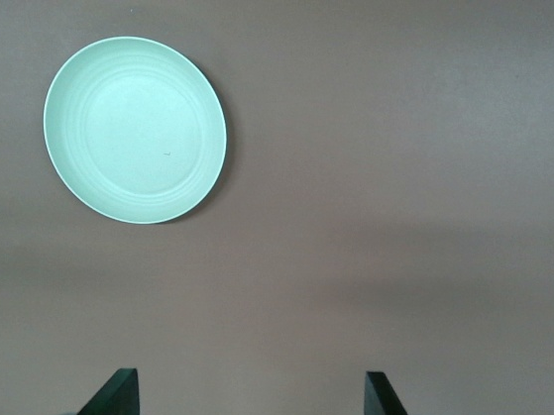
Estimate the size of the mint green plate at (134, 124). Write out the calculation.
Physical size: about 22.3 cm
Edges: (66, 61), (202, 197)
Apparent size = sqrt((202 - 66)^2 + (197 - 61)^2) = 192 px
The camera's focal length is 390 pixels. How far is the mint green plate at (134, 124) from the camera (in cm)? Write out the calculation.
Depth = focal length * physical size / apparent size = 390 * 22.3 / 192 = 45.3 cm
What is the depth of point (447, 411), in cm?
62.2
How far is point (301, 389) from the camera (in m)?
0.605
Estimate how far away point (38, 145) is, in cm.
50.1
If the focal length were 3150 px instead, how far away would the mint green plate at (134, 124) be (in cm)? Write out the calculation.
Depth = focal length * physical size / apparent size = 3150 * 22.3 / 192 = 365.9 cm
